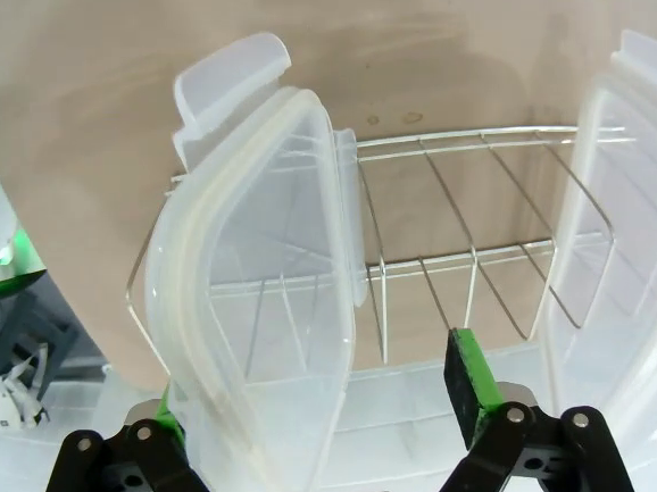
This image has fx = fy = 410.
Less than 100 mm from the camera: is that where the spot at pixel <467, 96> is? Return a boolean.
false
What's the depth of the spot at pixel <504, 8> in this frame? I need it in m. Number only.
0.184
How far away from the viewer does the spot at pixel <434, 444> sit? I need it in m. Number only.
1.224
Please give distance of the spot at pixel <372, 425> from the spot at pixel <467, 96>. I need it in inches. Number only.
51.9
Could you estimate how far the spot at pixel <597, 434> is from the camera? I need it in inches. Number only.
3.2
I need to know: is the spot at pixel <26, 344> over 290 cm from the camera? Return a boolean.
false
